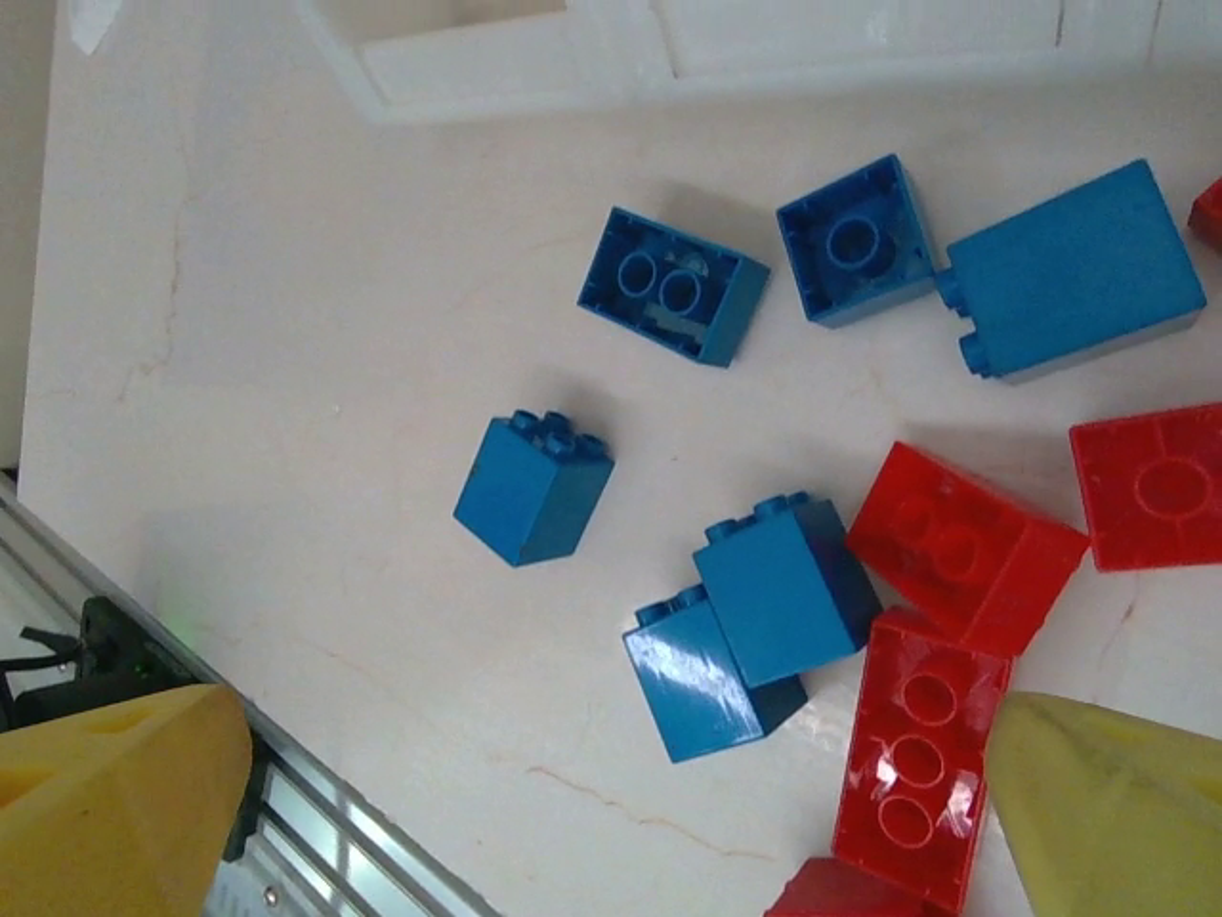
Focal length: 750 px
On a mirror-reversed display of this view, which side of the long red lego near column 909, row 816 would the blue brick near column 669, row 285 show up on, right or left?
right
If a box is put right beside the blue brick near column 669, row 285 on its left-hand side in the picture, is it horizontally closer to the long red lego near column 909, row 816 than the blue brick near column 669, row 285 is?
no
